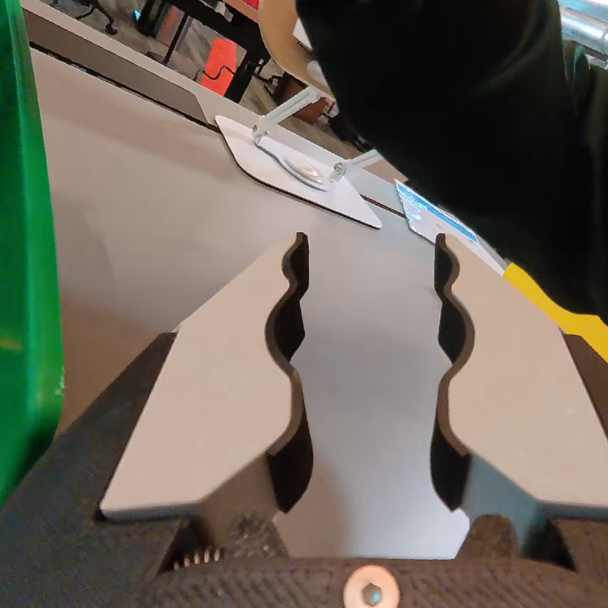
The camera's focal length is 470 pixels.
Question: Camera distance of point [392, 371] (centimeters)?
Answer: The estimated depth of point [392, 371] from the camera is 36.3 centimeters.

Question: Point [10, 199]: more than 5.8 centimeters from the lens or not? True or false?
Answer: True.

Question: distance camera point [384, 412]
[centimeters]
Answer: Point [384, 412] appears at a camera distance of 31.6 centimeters.

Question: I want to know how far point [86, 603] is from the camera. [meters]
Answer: The distance between the lens and point [86, 603] is 0.060 meters.

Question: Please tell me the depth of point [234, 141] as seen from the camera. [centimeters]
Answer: Relative to the camera, point [234, 141] sits at a depth of 57.2 centimeters.

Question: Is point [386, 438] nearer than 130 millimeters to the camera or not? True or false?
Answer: False.

